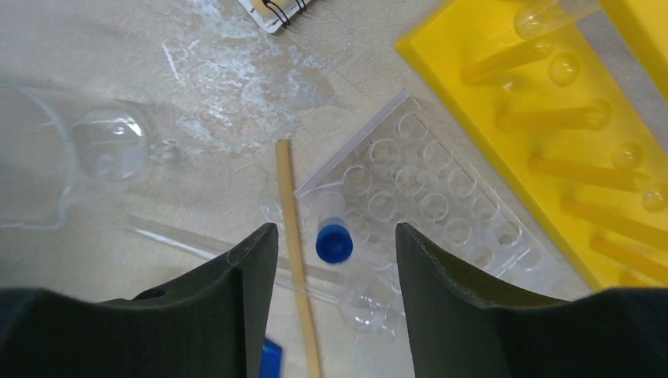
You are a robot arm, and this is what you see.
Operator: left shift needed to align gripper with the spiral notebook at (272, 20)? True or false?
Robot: true
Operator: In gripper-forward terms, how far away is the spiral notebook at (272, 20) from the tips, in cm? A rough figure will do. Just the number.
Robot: 10
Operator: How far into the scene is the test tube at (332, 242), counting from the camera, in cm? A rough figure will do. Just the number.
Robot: 12
